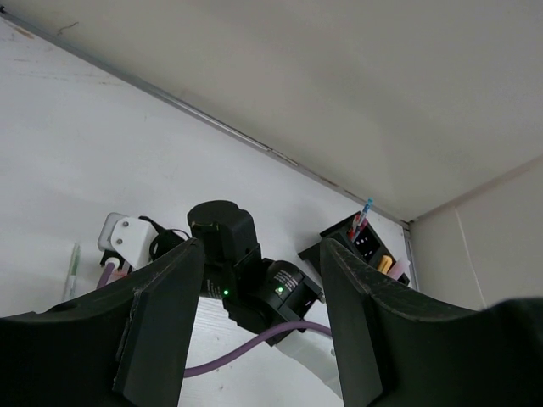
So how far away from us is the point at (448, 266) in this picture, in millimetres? Depth: 943 millimetres.
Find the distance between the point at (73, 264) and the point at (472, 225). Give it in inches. Roughly 38 inches in a straight line.
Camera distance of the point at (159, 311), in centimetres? Estimated at 9 centimetres.
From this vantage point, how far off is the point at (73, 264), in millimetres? Around 470 millimetres.
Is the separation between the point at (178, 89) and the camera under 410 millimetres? No.
